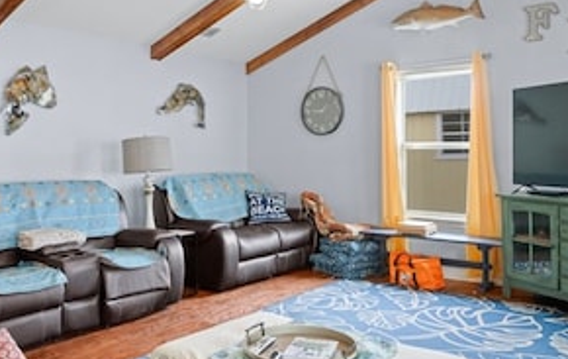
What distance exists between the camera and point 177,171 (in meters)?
6.14

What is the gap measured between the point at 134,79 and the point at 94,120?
622 millimetres

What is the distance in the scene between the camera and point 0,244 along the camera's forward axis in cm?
417

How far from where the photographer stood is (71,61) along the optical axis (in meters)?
5.09

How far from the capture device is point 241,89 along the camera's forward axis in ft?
22.9

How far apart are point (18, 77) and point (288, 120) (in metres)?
3.04

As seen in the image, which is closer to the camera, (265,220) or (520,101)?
(520,101)

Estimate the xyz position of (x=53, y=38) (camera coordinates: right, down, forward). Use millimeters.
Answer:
(-2030, -1242, 4960)

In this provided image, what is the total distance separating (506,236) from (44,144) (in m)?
3.98

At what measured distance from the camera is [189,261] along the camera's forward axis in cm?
532

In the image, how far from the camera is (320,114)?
646 cm

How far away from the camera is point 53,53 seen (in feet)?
16.3

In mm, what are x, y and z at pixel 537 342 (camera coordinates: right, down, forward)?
(1605, 1031, 3739)

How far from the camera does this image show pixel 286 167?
677 centimetres

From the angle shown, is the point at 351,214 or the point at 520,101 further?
the point at 351,214

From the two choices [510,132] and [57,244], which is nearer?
[57,244]

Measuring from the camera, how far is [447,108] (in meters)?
5.81

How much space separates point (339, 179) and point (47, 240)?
10.7 ft

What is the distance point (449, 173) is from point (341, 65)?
163 centimetres

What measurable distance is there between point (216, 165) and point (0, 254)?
2.89 meters

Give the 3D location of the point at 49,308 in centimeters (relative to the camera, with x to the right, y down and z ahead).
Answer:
(-154, 84, 371)

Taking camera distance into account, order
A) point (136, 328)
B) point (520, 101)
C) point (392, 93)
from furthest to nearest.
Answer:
point (392, 93) > point (520, 101) > point (136, 328)

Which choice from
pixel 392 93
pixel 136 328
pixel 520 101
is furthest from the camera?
pixel 392 93
